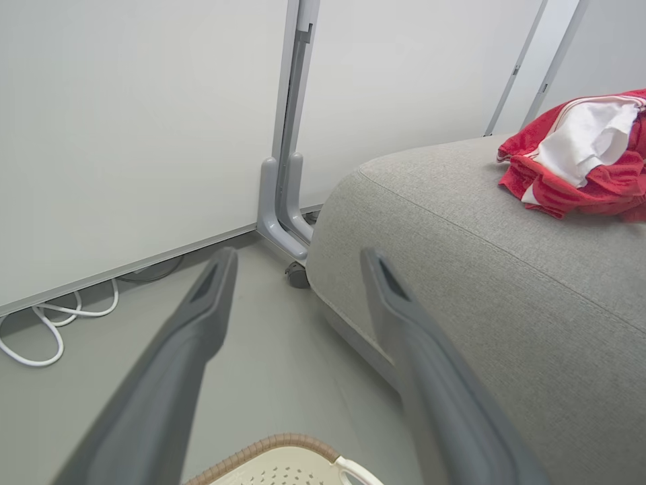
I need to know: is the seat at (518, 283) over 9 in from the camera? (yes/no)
Yes
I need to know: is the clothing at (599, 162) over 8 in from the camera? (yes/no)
Yes
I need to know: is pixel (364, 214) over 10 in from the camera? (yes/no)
Yes
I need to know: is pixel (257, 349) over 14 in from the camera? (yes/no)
Yes
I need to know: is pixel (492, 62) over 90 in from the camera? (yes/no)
No
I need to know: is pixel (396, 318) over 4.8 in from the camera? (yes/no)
No
